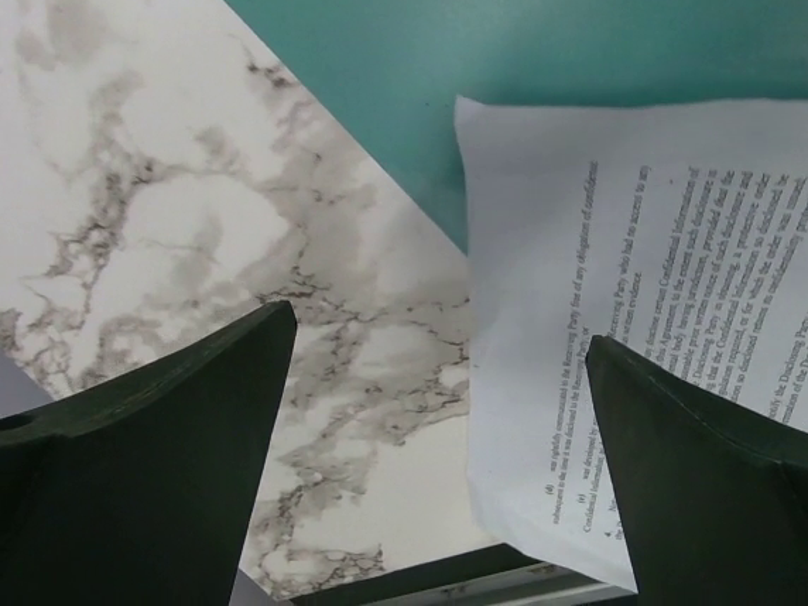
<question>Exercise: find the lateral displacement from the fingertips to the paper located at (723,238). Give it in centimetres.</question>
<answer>Just about 8.7 centimetres to the right.</answer>
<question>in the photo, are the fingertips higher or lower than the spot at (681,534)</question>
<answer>The fingertips are higher in the photo.</answer>
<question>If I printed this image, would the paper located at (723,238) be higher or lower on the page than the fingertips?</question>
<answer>In the image, the paper located at (723,238) appears higher than the fingertips.</answer>
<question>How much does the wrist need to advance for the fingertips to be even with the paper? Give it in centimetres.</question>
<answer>Roughly 3.3 centimetres ahead of the tips.</answer>
